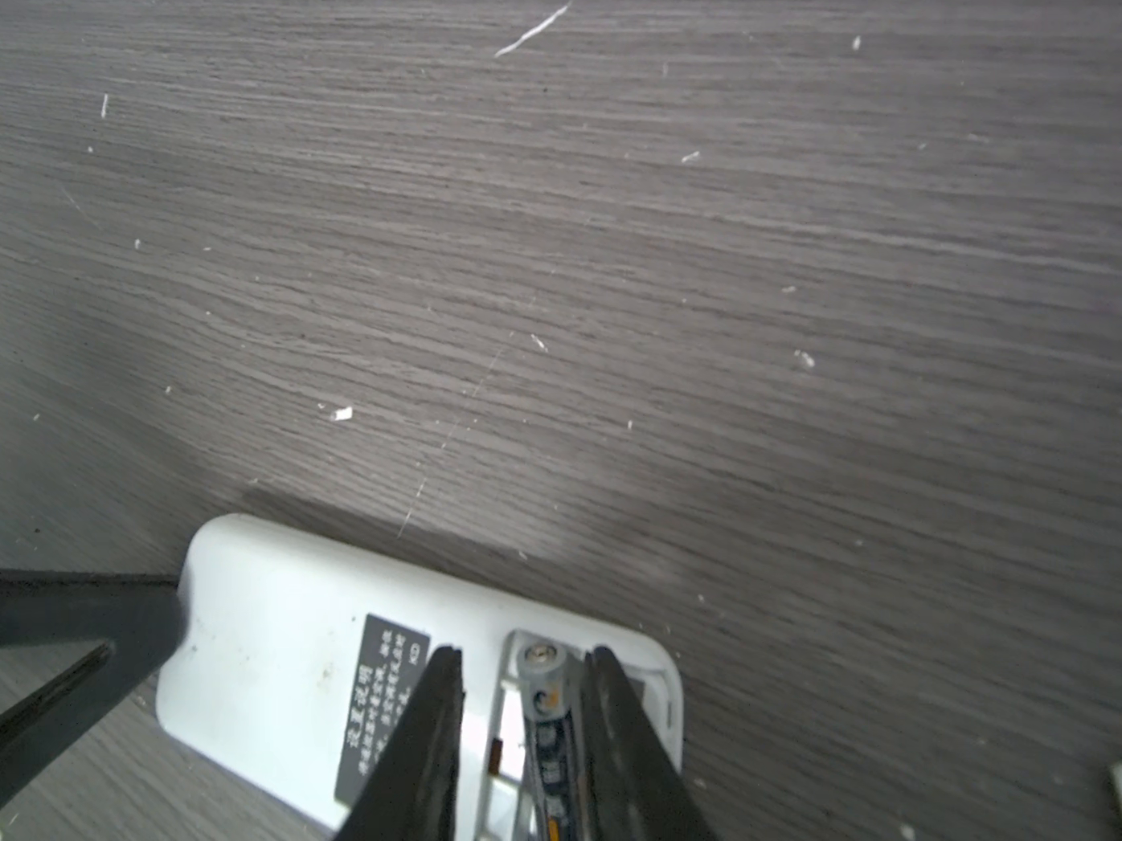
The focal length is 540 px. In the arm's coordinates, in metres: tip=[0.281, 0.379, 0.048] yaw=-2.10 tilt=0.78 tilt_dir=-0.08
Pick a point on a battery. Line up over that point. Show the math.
Battery: at (546, 668)
Spot straight below the gripper: (520, 674)
Error right in the picture ≈ 0.008 m
Error up in the picture ≈ 0.004 m
Picture right, in the arm's axes = (cos(yaw), sin(yaw)) = (cos(-2.10), sin(-2.10)) = (-0.505, -0.863)
Picture up, in the arm's axes = (-sin(yaw), cos(yaw)) = (0.863, -0.505)
Move = error right * picture right + error up * picture up = 0.008 * (-0.505, -0.863) + 0.004 * (0.863, -0.505) = (-0.001, -0.009) m
Goal = tip + move = (0.281, 0.379) + (-0.001, -0.009) = (0.280, 0.370) m
Length of the move = sqrt((-0.001)^2 + (-0.009)^2) = 0.009 m
Lined up to begin with (within 0.02 m)? 0.009 < 0.02, so yes
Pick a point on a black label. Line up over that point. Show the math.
Black label: at (395, 651)
Spot straight below the gripper: (520, 674)
Error right in the picture ≈ -0.035 m
Error up in the picture ≈ -0.003 m
Picture right, in the arm's axes = (cos(yaw), sin(yaw)) = (cos(-2.10), sin(-2.10)) = (-0.505, -0.863)
Picture up, in the arm's axes = (-sin(yaw), cos(yaw)) = (0.863, -0.505)
Move = error right * picture right + error up * picture up = -0.035 * (-0.505, -0.863) + (-0.003) * (0.863, -0.505) = (0.015, 0.032) m
Goal = tip + move = (0.281, 0.379) + (0.015, 0.032) = (0.296, 0.411) m
Length of the move = sqrt(0.015^2 + 0.032^2) = 0.035 m
Lined up to begin with (within 0.02 m)? 0.035 >= 0.02, so no
